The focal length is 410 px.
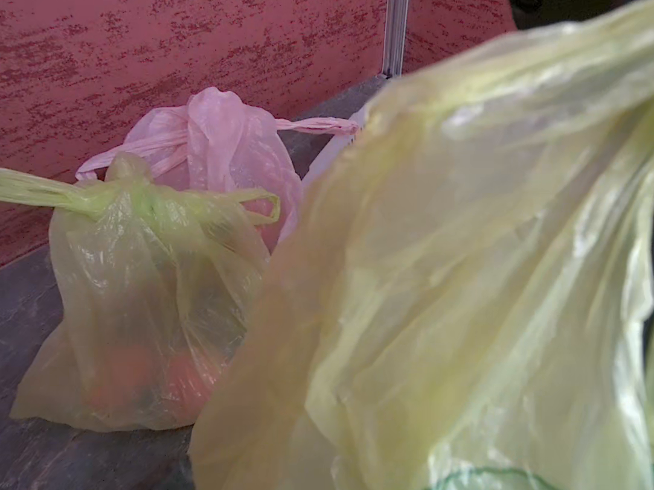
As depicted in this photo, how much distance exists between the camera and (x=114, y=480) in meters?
0.406

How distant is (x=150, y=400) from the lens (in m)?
0.370

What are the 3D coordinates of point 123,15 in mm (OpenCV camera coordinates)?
(-239, -260, 538)

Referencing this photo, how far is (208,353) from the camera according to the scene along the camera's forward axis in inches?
14.58

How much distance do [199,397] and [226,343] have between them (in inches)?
1.86

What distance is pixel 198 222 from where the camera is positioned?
1.232 feet

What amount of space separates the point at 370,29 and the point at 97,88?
21.06 inches

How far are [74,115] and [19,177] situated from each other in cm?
27.9

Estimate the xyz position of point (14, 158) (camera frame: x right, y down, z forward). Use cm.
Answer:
(-35.9, -9.6, 54.5)

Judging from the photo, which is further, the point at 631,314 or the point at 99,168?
the point at 99,168

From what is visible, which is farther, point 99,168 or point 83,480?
point 99,168

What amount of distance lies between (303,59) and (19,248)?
0.507 m

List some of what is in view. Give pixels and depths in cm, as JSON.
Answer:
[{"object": "pink bag", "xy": [232, 147], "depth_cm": 46.2}, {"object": "knotted yellow bag", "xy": [143, 310], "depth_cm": 35.3}]

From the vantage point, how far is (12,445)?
43.3 cm

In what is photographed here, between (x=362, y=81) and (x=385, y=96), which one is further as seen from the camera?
(x=362, y=81)

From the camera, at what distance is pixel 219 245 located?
39.5 cm

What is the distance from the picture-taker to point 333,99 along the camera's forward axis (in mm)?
844

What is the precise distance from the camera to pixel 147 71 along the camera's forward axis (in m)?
0.592
